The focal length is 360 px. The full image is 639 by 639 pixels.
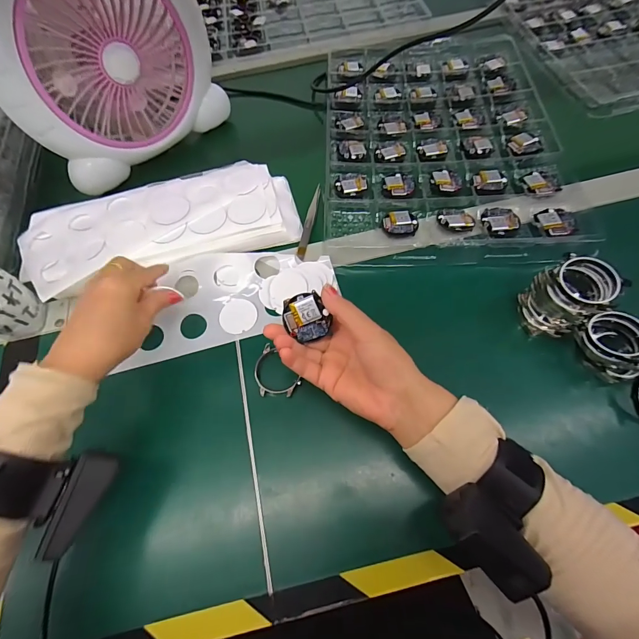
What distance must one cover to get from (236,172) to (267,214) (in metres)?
0.081

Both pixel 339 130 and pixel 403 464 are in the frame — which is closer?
pixel 403 464

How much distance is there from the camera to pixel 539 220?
1.325 ft

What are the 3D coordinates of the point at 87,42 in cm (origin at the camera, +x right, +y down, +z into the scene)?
(-25.6, -30.6, 39.3)

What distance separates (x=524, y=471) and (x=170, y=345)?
33.4 cm

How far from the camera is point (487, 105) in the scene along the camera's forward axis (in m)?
0.519

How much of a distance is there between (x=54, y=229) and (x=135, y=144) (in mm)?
162

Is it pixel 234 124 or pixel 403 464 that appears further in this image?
pixel 234 124

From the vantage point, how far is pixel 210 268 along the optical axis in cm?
40.1

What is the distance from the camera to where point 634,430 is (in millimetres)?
311

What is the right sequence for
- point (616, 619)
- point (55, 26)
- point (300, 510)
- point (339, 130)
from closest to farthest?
1. point (616, 619)
2. point (300, 510)
3. point (55, 26)
4. point (339, 130)

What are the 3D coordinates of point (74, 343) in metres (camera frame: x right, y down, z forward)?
(-0.177, 0.017, 0.256)

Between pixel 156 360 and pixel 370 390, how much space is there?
226mm

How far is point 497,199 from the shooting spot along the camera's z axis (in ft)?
1.429

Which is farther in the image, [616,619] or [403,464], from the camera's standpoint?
[403,464]

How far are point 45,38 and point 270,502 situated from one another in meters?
0.513

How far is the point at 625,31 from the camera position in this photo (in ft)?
1.883

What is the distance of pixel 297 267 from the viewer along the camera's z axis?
0.397 metres

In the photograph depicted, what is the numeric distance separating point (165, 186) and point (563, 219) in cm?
46.8

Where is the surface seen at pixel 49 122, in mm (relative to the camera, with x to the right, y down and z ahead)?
(-315, -230, 415)

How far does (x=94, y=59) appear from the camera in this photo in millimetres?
405

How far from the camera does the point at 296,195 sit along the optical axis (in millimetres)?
520

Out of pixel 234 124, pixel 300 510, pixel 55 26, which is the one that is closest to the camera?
pixel 300 510
